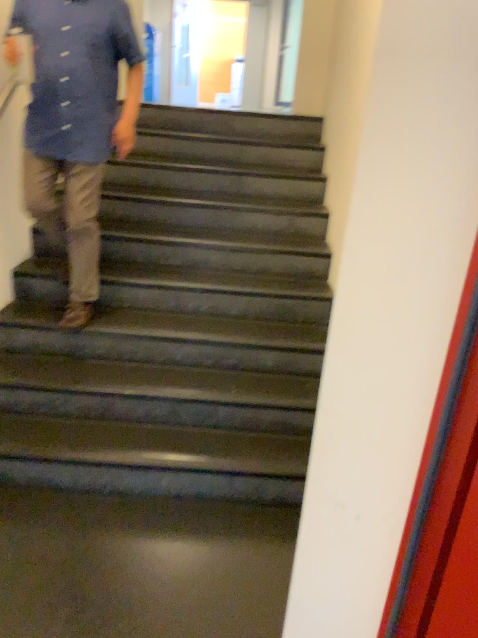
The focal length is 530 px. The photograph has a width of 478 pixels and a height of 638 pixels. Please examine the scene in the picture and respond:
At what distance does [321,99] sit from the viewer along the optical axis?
385 cm

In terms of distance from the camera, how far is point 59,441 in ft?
7.21

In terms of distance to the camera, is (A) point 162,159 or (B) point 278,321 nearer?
(B) point 278,321

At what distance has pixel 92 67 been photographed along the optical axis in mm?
2184

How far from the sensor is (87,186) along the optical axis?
2355 millimetres

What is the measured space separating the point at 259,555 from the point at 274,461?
1.27ft

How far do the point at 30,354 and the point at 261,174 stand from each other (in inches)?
69.6

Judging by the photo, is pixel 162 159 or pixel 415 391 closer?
pixel 415 391

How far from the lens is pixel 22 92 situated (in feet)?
7.82

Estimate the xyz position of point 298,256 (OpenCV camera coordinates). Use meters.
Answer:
(0.33, -0.30, 2.89)

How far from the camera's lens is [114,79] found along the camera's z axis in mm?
2303

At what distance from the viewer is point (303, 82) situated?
13.6 ft

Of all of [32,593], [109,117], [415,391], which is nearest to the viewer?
[415,391]

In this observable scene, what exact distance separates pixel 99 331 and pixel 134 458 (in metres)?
0.69

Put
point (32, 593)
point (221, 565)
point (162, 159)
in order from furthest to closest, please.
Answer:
point (162, 159) > point (221, 565) > point (32, 593)

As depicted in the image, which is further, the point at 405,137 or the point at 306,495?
the point at 306,495

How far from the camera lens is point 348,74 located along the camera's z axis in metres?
2.80

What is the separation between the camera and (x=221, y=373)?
2.49m

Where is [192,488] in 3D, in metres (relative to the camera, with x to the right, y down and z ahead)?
(-0.19, 0.73, 2.17)

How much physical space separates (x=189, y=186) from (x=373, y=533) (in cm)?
265

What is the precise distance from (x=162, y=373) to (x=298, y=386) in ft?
2.11

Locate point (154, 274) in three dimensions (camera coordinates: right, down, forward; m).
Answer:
(-0.45, -0.21, 2.86)

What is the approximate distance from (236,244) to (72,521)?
64.6 inches
